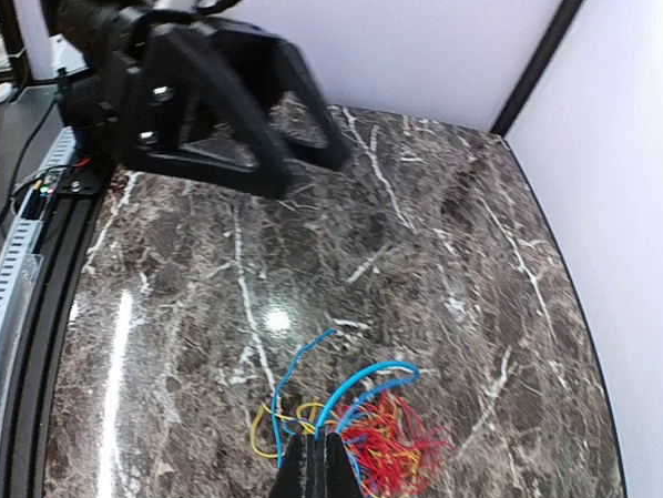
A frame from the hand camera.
> From where the camera sits, does the surface at (628, 156) lie nearer than the surface at (151, 471)?
No
> What's the distance to the surface at (335, 159) from the camera position (centimeters)? A rough figure will do.
19 cm
> how far away is the surface at (151, 471) from the surface at (623, 329)
Report lengths in centimeters. A rough figure will do.
64 cm
> How far from the camera would you say the surface at (540, 132) is (centimeters)? A rough figure will do.
66 cm
> What distance is the surface at (623, 329) from the camera at (centimeters)? A rough figure will do.
45 cm
> From the camera's point of view, is the surface at (475, 376) or the surface at (264, 110) farther away?
The surface at (475, 376)
> Measure how far the surface at (264, 110) and the surface at (628, 156) are from each other. Report lengths in centimeters. A rough figure will do.
56 cm
